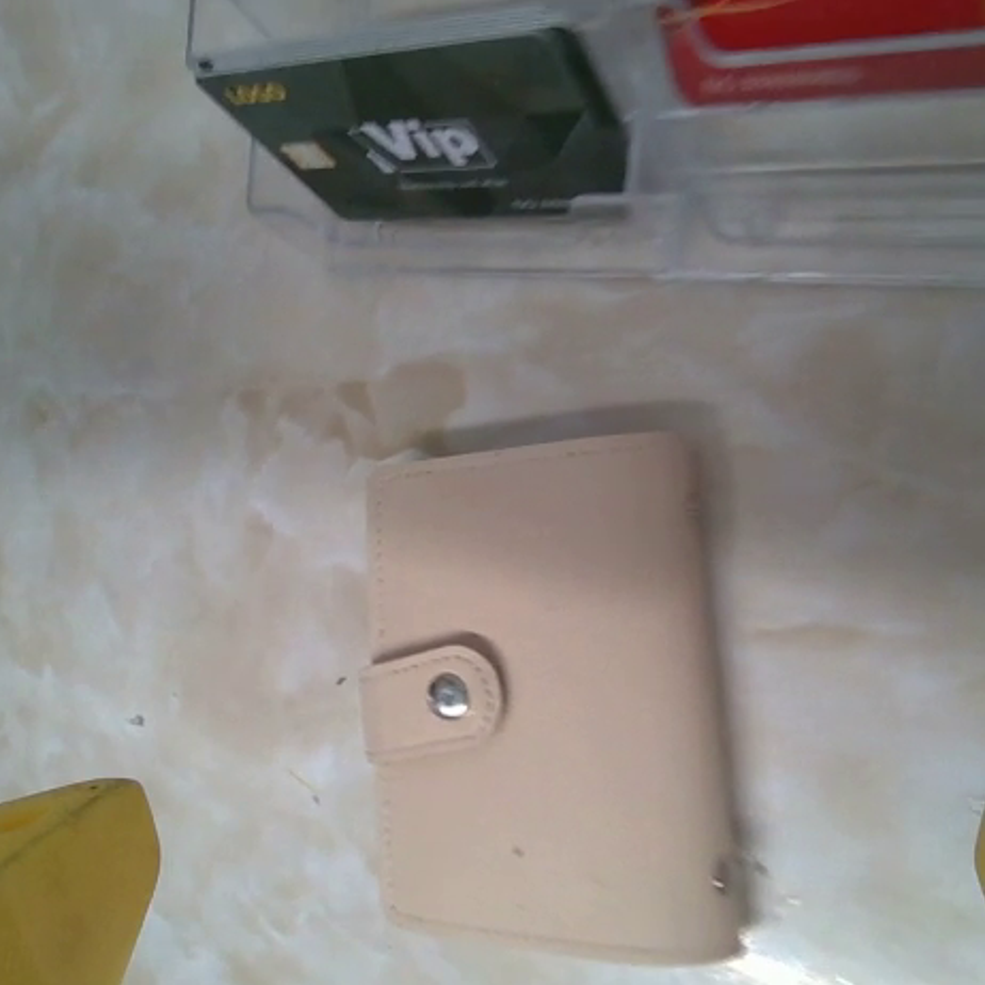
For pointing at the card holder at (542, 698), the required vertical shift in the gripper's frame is down.
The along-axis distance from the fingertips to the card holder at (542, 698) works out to 2.7 in.
